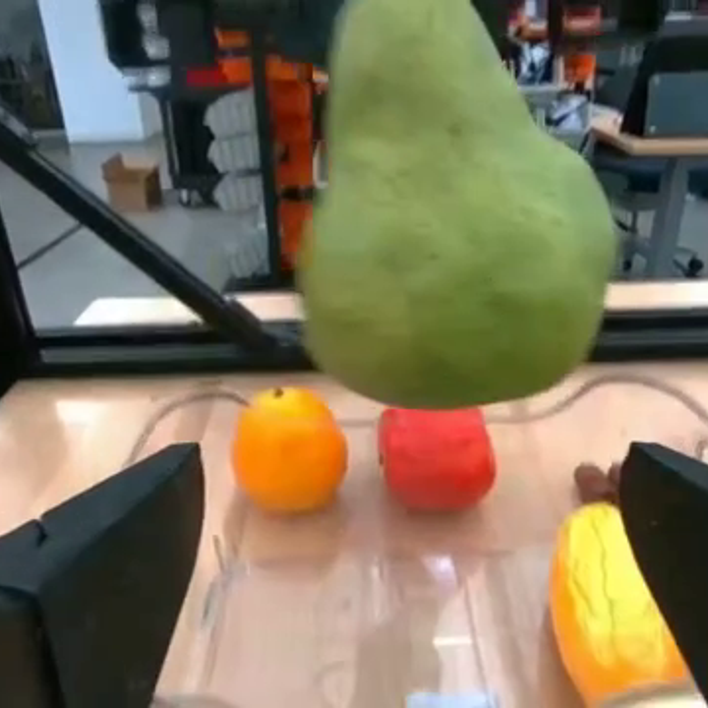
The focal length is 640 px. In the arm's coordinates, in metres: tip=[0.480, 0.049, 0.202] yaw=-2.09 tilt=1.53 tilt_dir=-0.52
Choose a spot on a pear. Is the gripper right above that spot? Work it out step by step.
Pear: at (453, 217)
Spot straight below the gripper: below the image
Error right in the image ≈ 0.010 m
Error up in the image ≈ 0.021 m
Image right, in the arm's axes = (cos(yaw), sin(yaw)) = (cos(-2.09), sin(-2.09)) = (-0.496, -0.868)
Image up, in the arm's axes = (-sin(yaw), cos(yaw)) = (0.868, -0.496)
Move = error right * image right + error up * image up = 0.010 * (-0.496, -0.868) + 0.021 * (0.868, -0.496) = (0.013, -0.019) m
New position = tip + move = (0.480, 0.049) + (0.013, -0.019) = (0.493, 0.030) m
Length of the move = sqrt(0.013^2 + (-0.019)^2) = 0.023 m
Lined up (within 0.02 m)? 0.023 >= 0.02, so no
